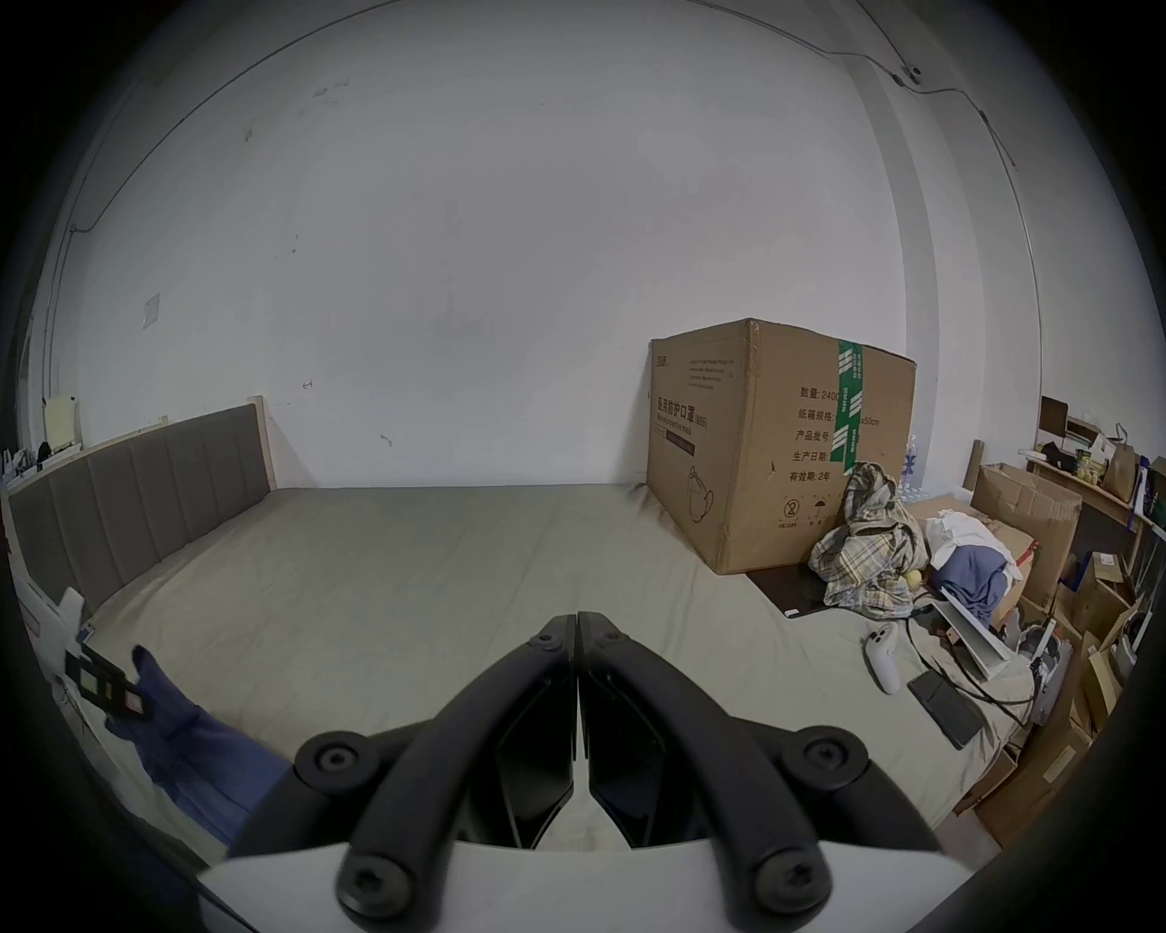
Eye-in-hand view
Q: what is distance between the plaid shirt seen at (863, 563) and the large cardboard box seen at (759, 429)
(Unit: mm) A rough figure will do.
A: 324 millimeters
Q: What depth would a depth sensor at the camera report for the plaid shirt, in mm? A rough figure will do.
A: 479 millimeters
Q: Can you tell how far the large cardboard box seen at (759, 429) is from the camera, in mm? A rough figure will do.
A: 569 millimeters
